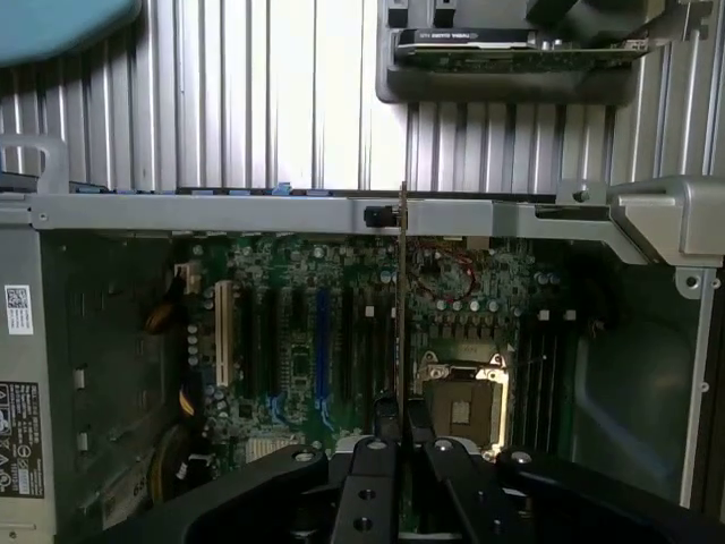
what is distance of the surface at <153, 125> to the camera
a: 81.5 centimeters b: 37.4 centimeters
b: 37.4 centimeters
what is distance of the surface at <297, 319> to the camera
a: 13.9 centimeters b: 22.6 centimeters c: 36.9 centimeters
c: 36.9 centimeters
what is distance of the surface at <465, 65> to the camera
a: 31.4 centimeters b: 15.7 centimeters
a: 31.4 centimeters
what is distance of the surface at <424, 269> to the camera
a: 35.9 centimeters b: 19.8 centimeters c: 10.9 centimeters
a: 35.9 centimeters
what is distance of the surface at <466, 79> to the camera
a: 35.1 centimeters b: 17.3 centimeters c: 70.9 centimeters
a: 35.1 centimeters
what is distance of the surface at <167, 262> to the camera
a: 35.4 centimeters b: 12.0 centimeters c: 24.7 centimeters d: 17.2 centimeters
a: 35.4 centimeters
